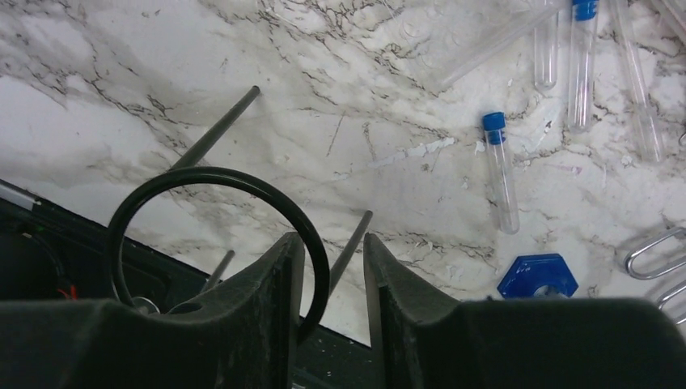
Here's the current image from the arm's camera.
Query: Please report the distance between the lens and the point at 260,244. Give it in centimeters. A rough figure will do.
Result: 26 cm
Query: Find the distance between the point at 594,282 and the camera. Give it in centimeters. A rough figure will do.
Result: 26 cm
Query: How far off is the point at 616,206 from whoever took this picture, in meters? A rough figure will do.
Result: 0.24 m
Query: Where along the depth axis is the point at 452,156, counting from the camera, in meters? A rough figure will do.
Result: 0.24 m
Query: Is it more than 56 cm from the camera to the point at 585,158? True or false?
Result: false
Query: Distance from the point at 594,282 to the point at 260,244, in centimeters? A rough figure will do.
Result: 25 cm
